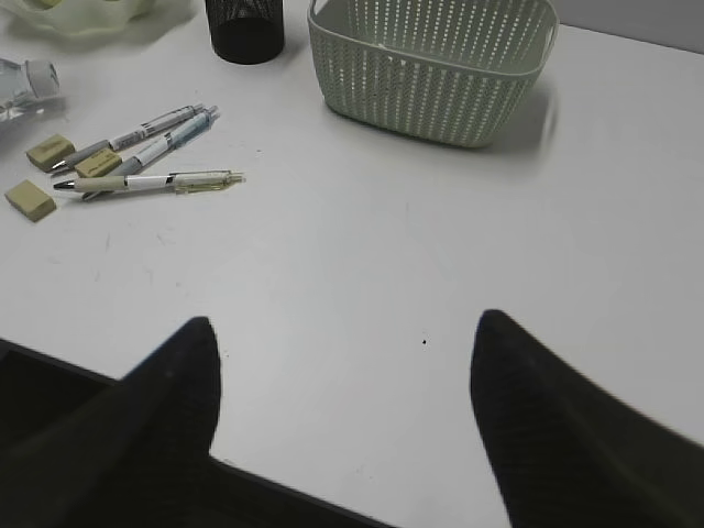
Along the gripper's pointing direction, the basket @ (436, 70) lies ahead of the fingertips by 34.6 cm.
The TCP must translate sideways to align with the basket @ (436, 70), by 7.5 cm to the right.
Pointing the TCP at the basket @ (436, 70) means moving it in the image up.
